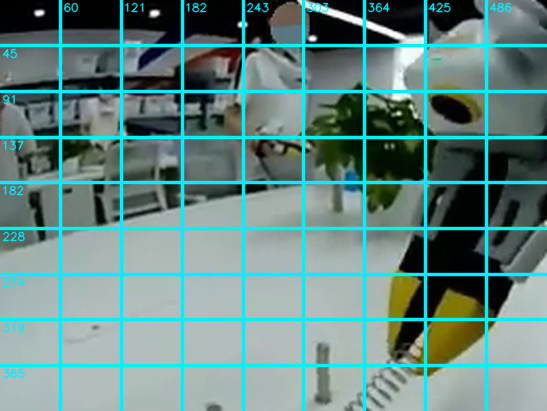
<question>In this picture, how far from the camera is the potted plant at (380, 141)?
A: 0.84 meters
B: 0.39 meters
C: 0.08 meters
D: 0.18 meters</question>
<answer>A</answer>
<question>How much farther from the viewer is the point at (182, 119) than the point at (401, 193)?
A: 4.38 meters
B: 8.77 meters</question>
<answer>A</answer>
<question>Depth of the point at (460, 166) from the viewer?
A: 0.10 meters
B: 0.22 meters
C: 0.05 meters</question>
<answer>B</answer>
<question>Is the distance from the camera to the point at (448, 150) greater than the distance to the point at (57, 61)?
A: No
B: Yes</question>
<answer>A</answer>
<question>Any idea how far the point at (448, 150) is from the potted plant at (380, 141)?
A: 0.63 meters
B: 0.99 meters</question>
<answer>A</answer>
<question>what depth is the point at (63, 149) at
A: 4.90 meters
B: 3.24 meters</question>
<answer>B</answer>
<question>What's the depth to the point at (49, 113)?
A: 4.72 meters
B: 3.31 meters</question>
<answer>A</answer>
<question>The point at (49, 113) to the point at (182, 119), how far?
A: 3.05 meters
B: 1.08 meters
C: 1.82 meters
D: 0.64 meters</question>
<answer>C</answer>
